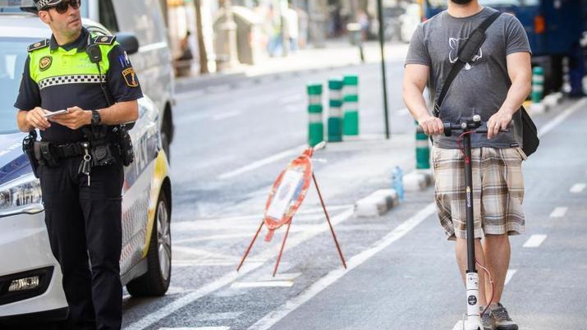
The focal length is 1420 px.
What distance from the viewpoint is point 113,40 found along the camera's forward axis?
22.9ft

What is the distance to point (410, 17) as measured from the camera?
228 ft

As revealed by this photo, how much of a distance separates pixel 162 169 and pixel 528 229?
360cm

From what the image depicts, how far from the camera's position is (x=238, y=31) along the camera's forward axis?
51492mm

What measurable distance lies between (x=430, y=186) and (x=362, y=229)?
9.60 ft

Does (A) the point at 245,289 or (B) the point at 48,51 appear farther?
(A) the point at 245,289

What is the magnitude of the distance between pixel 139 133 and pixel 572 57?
2112cm

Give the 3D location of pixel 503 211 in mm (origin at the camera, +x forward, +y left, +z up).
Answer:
(6505, -962, -212)

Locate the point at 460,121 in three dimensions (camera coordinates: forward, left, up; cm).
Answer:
(643, -75, 19)

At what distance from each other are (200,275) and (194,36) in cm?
4418

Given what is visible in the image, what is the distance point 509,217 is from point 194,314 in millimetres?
2375

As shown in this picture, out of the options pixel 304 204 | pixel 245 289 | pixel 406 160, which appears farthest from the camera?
pixel 406 160

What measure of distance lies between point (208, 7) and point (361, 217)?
48.6 metres

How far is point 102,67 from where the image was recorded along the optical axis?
6.85m

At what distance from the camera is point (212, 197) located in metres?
14.5

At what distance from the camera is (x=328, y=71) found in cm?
4500

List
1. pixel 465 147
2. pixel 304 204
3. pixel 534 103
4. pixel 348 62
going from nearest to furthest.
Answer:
pixel 465 147
pixel 304 204
pixel 534 103
pixel 348 62

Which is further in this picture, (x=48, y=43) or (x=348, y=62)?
(x=348, y=62)

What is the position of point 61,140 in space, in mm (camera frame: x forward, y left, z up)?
(6784, 1104, 115)

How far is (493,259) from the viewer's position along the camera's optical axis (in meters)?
6.56

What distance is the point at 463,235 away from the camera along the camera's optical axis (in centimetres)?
648

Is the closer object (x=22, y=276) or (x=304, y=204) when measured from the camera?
(x=22, y=276)

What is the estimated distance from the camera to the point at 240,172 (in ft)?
55.2
